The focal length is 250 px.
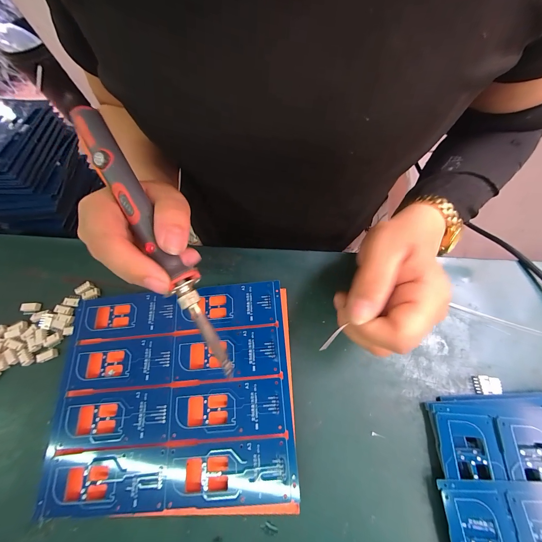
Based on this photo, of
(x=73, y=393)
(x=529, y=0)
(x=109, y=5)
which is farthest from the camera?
(x=73, y=393)

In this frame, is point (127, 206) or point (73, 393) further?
point (73, 393)

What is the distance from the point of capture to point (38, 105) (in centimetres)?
52.6

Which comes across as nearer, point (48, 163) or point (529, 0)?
point (529, 0)

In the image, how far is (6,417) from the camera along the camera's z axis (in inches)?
8.73

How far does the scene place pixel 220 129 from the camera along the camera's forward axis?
0.765ft

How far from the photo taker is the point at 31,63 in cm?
134.7

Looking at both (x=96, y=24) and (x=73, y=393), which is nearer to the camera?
(x=96, y=24)

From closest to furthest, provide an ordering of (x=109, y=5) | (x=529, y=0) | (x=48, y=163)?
1. (x=529, y=0)
2. (x=109, y=5)
3. (x=48, y=163)

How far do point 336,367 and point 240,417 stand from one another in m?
0.091

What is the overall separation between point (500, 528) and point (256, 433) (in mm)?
171

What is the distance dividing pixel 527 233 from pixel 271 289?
2.012 feet

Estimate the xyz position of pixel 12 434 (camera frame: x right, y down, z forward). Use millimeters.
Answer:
(-230, 145, 218)

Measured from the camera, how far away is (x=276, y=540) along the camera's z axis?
0.179 meters

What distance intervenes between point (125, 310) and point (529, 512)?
13.16 inches

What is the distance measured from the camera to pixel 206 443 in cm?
18.2

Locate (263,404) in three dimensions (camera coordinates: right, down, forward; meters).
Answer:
(-0.006, 0.103, 0.189)

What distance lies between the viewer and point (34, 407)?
22.3 cm

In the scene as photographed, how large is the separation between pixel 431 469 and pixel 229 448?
15.5 cm

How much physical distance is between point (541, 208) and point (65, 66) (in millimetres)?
1929

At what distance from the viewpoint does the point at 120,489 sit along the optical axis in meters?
0.175

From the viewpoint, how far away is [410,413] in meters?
0.203

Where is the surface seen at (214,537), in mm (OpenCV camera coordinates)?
(-42, 198, 182)
